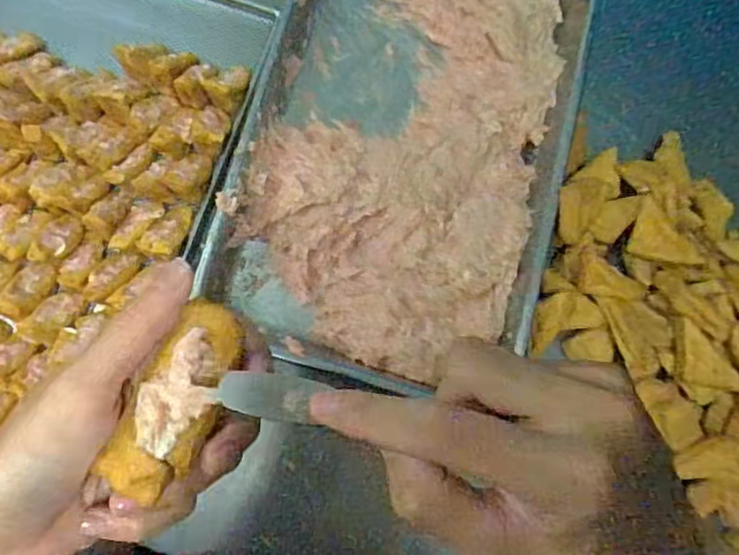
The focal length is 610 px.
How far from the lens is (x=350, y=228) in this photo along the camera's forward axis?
653 mm

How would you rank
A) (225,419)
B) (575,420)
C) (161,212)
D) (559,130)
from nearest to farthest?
(575,420), (225,419), (161,212), (559,130)

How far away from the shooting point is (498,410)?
0.223 metres

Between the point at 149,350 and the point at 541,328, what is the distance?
1.592ft

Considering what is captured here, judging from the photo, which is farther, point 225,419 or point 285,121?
point 285,121

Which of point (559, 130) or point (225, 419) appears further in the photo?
point (559, 130)

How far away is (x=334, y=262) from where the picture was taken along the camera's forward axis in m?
0.647

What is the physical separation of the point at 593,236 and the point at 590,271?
0.045 metres

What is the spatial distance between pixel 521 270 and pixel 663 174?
0.206 metres

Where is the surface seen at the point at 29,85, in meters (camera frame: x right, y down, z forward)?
(-0.355, -0.201, 0.597)

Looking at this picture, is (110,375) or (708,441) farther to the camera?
(708,441)

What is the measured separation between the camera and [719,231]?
71.8cm

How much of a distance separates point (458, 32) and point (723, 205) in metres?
0.348

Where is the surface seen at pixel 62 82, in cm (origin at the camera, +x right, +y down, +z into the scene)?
(-33.2, -21.1, 62.4)

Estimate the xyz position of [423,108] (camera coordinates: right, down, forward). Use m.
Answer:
(0.060, -0.192, 0.699)

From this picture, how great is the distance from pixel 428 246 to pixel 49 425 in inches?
18.60

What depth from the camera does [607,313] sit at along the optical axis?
26.25 inches

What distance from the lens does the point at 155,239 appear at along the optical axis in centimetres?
57.9

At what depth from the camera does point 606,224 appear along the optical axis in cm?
68.7

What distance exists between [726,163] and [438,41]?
13.42 inches

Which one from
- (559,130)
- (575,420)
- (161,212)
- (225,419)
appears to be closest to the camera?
(575,420)

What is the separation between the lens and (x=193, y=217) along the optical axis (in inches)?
24.68

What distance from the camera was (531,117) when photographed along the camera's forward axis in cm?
70.5
